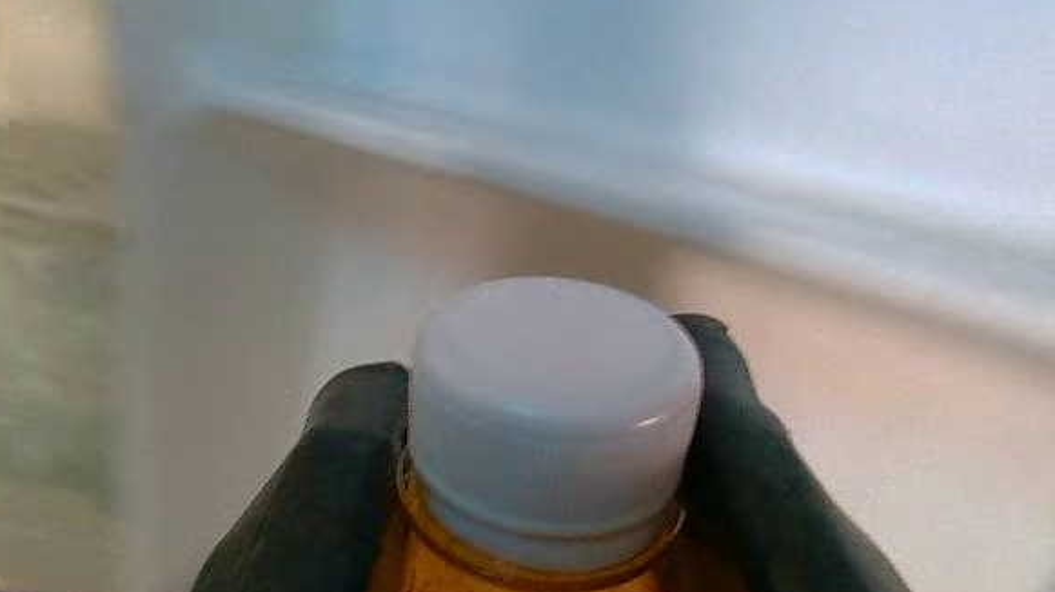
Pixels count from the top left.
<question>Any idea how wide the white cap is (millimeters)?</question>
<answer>I'd say 25 mm.</answer>
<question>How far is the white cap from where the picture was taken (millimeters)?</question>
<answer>The camera is 64 mm from the white cap.</answer>
